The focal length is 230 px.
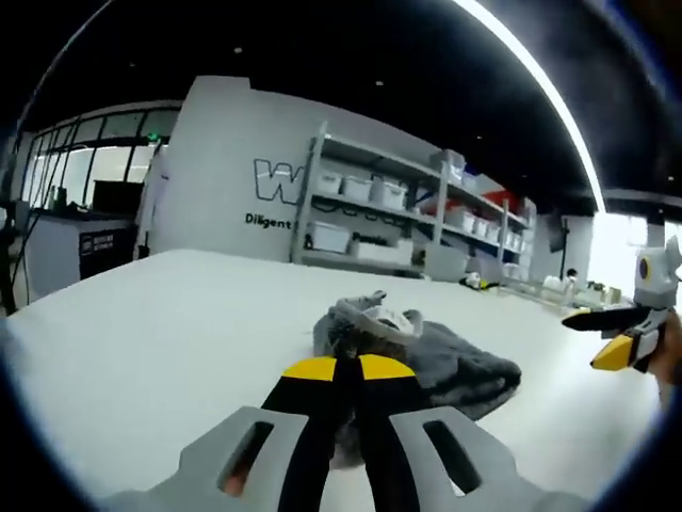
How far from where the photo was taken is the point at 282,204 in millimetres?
2461

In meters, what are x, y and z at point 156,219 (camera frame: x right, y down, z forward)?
(-2.009, -0.381, 1.749)

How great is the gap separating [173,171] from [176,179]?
11.0 cm

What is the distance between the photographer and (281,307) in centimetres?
40.1

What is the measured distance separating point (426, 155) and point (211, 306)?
354.8 cm

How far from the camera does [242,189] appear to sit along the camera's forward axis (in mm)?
2254

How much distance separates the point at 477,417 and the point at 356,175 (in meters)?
2.83

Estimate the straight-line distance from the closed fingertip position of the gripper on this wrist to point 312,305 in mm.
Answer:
333

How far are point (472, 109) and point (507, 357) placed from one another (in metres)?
2.91

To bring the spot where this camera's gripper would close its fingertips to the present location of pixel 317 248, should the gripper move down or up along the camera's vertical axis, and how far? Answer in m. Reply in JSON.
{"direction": "up", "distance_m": 0.123}

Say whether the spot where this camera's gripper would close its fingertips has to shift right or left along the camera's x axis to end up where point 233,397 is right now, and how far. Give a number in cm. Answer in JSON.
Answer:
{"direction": "left", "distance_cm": 9.2}

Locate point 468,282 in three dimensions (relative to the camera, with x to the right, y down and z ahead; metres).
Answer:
(0.693, 0.152, 1.142)

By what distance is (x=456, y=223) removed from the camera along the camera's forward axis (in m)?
2.80

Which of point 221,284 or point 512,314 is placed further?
point 512,314

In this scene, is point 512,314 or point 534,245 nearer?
point 512,314

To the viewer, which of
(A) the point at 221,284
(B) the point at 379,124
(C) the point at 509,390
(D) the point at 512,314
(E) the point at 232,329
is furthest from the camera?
(B) the point at 379,124

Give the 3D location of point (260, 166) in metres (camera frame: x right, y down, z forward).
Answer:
(-0.963, -0.997, 2.298)

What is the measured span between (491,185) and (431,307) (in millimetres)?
4464

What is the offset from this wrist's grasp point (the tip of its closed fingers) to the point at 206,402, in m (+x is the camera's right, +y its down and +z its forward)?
(-0.110, 0.068, 0.003)

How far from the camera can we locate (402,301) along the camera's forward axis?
61.1 cm

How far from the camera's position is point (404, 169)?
8.144ft

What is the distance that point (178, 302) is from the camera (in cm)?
29.2

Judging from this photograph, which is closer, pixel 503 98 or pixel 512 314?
pixel 512 314

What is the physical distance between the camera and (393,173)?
109.25 inches

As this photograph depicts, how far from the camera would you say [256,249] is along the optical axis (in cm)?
242.5

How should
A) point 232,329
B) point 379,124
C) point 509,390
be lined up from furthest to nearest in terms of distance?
1. point 379,124
2. point 232,329
3. point 509,390
